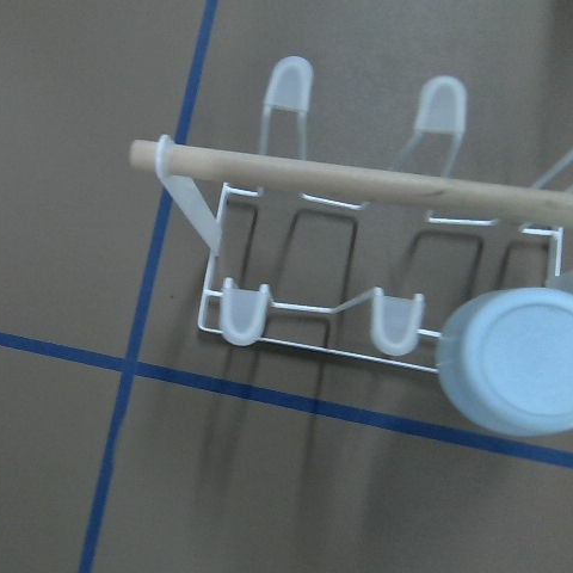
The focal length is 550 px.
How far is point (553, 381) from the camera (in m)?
0.21
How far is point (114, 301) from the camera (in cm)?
41.7
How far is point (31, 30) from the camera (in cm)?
47.0
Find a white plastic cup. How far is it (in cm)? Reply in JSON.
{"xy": [515, 351], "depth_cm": 22.0}
